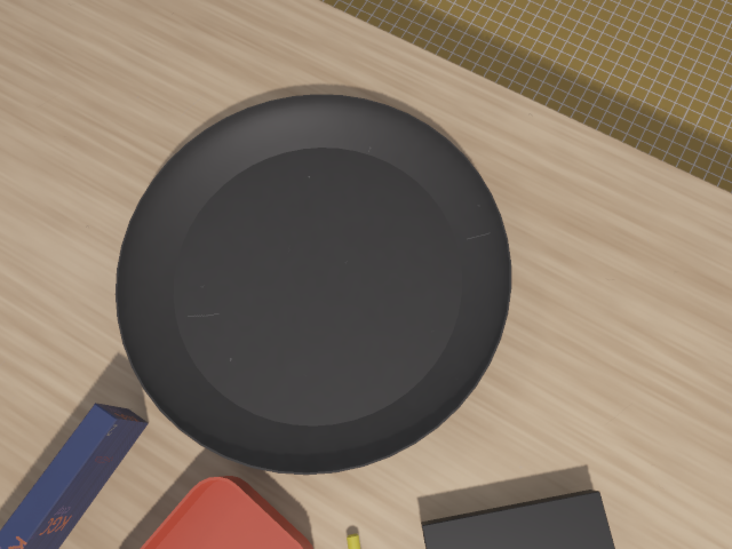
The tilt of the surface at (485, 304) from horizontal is 36 deg.
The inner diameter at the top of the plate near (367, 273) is 253 millimetres.
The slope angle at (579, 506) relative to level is 0 deg.
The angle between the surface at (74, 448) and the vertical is 90 deg.
